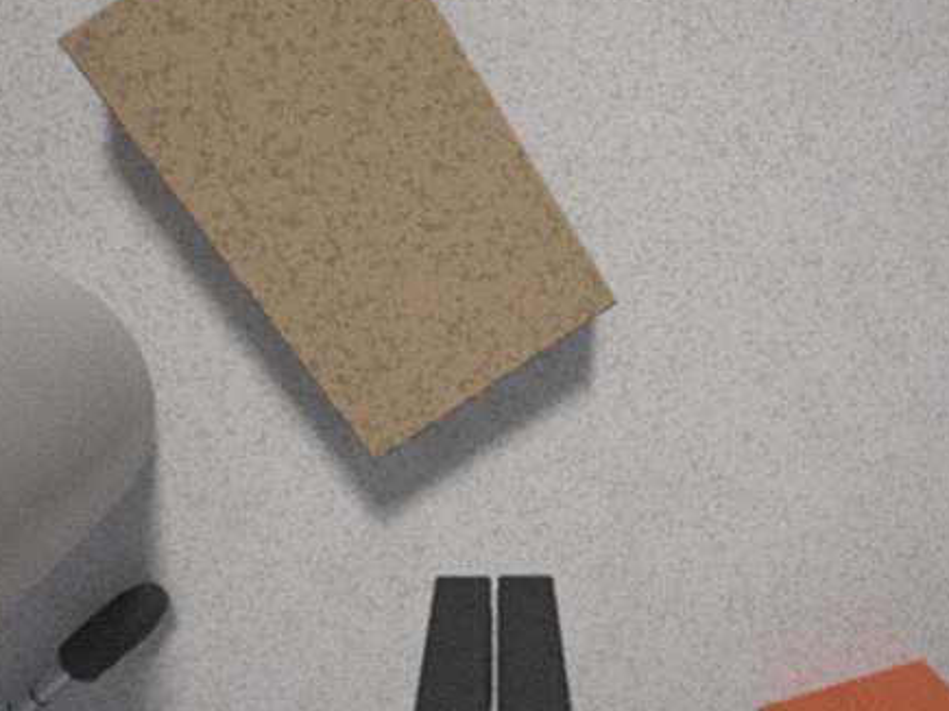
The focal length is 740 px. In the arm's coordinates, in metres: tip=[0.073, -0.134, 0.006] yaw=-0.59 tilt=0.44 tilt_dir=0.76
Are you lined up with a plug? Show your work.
Plug: at (88, 653)
Where the gripper would land: (467, 436)
Error right in the image ≈ -0.092 m
Error up in the image ≈ -0.046 m
Image right, in the arm's axes = (cos(yaw), sin(yaw)) = (cos(-0.59), sin(-0.59)) = (0.831, -0.556)
Image up, in the arm's axes = (-sin(yaw), cos(yaw)) = (0.556, 0.831)
Move = error right × image right + error up × image up = -0.092 × (0.831, -0.556) + (-0.046) × (0.556, 0.831) = (-0.102, 0.013) m
Target = tip + move = (0.073, -0.134) + (-0.102, 0.013) = (-0.029, -0.121) m
Distance to move = √((-0.102)² + 0.013²) = 0.103 m
Lined up (within 0.02 m)? 0.103 ≥ 0.02, so no
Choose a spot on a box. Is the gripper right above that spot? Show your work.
Box: at (345, 169)
Where the gripper would land: (467, 436)
Error right in the image ≈ -0.025 m
Error up in the image ≈ 0.065 m
Image right, in the arm's axes = (cos(yaw), sin(yaw)) = (cos(-0.59), sin(-0.59)) = (0.831, -0.556)
Image up, in the arm's axes = (-sin(yaw), cos(yaw)) = (0.556, 0.831)
Move = error right × image right + error up × image up = -0.025 × (0.831, -0.556) + 0.065 × (0.556, 0.831) = (0.015, 0.068) m
Target = tip + move = (0.073, -0.134) + (0.015, 0.068) = (0.088, -0.066) m
Distance to move = √(0.015² + 0.068²) = 0.070 m
Lined up (within 0.02 m)? 0.070 ≥ 0.02, so no
